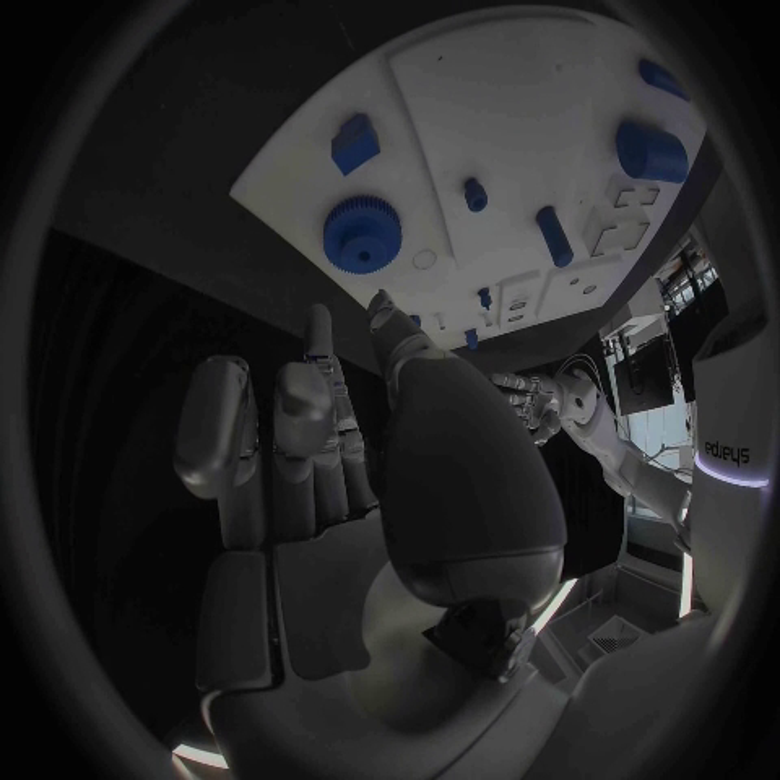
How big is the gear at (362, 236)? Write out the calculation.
Actual size: about 5.0 cm
Endpoints: (362, 195), (362, 273)
Size in pixels = 273 - 195 = 78 px
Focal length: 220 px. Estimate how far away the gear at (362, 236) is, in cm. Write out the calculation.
Distance = focal length * actual size / size in pixels = 220 * 5.0 / 78 = 14.1 cm
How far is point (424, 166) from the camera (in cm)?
11.0
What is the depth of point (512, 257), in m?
0.188
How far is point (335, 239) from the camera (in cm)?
14.2
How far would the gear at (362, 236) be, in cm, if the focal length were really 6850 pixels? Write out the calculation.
Distance = focal length * actual size / size in pixels = 6850 * 5.0 / 78 = 439.1 cm
